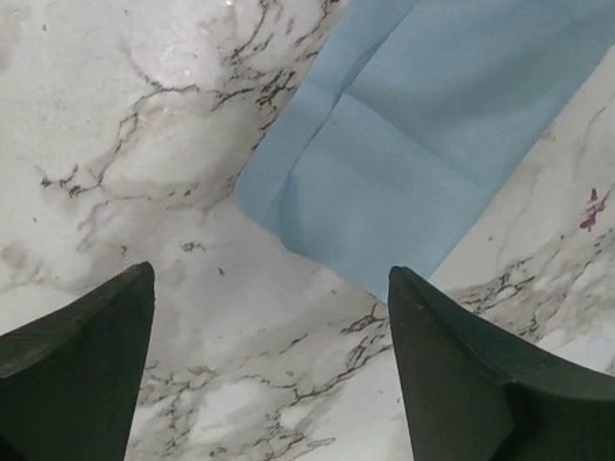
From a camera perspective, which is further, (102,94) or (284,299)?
(284,299)

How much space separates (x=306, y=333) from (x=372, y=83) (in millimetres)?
95

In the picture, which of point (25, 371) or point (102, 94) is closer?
point (25, 371)

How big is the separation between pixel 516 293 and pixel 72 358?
15.4 centimetres

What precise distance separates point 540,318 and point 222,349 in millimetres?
120

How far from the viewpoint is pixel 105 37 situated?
16.0 centimetres

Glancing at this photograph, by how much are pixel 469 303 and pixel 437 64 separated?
3.42 inches

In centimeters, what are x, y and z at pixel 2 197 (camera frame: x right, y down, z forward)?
(-10.7, -1.2, 18.3)

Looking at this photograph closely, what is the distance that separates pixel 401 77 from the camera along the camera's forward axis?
16.3 cm

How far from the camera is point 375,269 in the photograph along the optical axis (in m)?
0.191

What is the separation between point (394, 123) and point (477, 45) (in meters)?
0.033

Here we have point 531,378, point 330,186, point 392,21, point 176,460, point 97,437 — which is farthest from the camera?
point 176,460

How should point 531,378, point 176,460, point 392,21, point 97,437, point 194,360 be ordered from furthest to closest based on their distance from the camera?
point 176,460 > point 194,360 > point 392,21 > point 97,437 > point 531,378

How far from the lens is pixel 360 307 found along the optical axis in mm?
199

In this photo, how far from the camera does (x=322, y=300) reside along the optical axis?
0.198 m

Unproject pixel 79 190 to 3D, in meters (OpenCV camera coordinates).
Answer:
(-0.078, -0.014, 0.181)

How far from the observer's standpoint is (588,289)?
19.3cm

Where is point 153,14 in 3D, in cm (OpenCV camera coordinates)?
(-4.6, -6.5, 15.6)

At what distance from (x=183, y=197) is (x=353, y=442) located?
12.6 centimetres

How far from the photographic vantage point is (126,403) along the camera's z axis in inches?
4.87

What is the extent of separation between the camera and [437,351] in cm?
10.0

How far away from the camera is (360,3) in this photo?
154 mm
